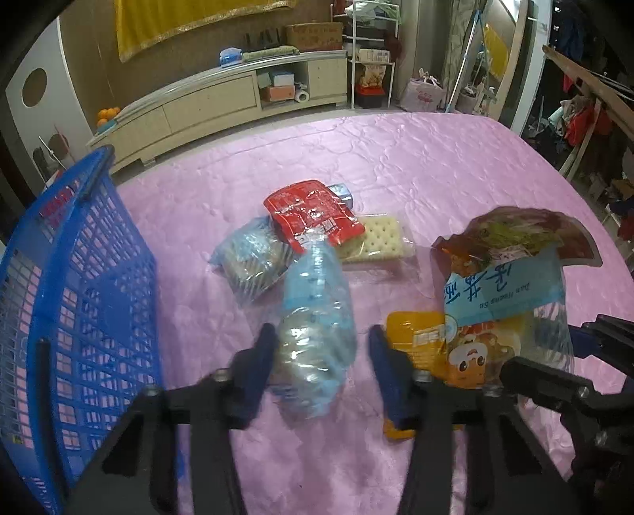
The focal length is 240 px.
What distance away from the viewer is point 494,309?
11.1 cm

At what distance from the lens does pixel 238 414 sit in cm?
6.3

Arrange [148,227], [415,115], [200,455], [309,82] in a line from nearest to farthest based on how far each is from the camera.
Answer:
[200,455]
[148,227]
[415,115]
[309,82]

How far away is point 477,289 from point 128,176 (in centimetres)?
171.7

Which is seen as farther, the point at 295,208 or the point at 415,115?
the point at 415,115

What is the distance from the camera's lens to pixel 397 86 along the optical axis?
1.291 meters

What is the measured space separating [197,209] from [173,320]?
0.132m

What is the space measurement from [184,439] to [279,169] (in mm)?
287

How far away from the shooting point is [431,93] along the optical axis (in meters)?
1.219

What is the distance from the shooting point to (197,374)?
147 mm

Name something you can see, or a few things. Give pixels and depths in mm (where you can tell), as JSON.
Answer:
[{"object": "clear blue snack bag", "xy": [313, 317]}, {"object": "orange cartoon pouch", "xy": [439, 349], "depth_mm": 147}, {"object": "blue basket", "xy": [79, 301]}, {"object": "long cabinet", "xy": [222, 103], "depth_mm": 1071}, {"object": "red packet", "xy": [311, 214], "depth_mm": 192}, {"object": "cracker pack", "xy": [377, 239], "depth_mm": 189}]

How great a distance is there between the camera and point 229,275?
0.176 meters

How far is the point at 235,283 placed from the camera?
6.78 inches

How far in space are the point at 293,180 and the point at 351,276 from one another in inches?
5.37

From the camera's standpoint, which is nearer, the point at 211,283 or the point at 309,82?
the point at 211,283

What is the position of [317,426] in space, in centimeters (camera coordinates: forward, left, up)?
(12.9, 0.2, -10.2)

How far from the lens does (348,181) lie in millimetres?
257

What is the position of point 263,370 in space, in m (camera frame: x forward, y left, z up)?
(0.089, 0.023, -0.042)
